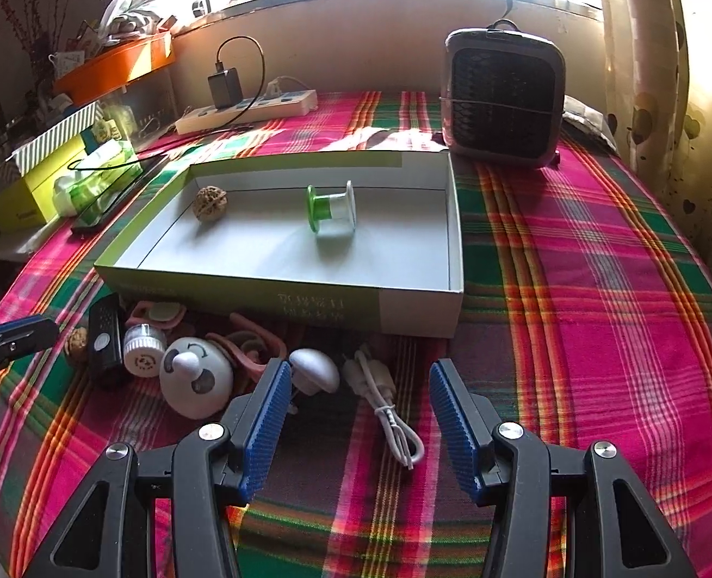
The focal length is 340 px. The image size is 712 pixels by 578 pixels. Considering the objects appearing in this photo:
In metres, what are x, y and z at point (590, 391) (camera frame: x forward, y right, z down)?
(0.134, 0.118, 0.053)

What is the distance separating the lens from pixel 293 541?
0.343ft

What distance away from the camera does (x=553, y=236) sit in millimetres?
215

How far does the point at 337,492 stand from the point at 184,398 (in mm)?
83

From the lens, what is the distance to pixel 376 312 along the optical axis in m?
0.157

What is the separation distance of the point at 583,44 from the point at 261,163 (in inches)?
23.80

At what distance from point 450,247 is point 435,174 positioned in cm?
7.7

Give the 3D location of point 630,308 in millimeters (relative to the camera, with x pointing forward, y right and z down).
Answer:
(163, 177, 13)

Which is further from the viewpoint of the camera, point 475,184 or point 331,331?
point 475,184

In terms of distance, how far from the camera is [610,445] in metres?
0.061

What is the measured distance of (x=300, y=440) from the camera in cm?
13.8

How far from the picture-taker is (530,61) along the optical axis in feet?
0.676

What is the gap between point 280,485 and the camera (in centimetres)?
12.4

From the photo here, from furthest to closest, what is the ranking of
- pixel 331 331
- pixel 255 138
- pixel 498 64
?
1. pixel 255 138
2. pixel 498 64
3. pixel 331 331

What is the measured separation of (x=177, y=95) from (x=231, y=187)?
0.532 meters

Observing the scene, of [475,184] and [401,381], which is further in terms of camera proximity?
[475,184]

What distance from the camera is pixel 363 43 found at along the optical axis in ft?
1.591

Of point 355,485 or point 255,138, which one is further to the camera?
point 255,138

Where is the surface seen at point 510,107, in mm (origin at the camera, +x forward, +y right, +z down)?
(240, 136, -159)

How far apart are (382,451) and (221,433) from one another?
0.263 ft

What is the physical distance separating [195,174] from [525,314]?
0.305m

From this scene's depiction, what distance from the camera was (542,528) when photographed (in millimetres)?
44

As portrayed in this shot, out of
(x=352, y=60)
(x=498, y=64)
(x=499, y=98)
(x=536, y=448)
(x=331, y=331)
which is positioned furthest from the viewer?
(x=352, y=60)
